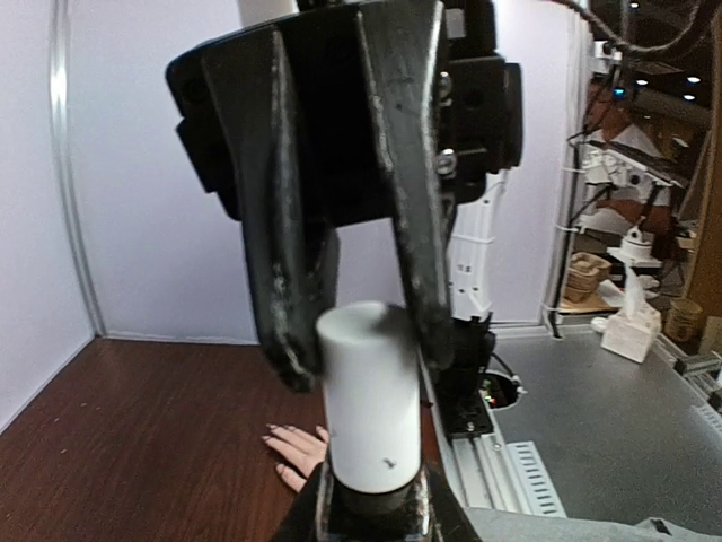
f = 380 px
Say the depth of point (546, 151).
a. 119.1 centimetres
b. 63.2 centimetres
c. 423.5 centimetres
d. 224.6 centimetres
b

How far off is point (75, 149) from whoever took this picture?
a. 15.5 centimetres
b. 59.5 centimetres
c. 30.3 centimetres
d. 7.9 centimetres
b

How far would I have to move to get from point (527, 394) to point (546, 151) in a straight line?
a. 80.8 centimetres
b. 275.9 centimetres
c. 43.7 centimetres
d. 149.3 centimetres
c

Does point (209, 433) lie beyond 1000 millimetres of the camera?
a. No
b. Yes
a

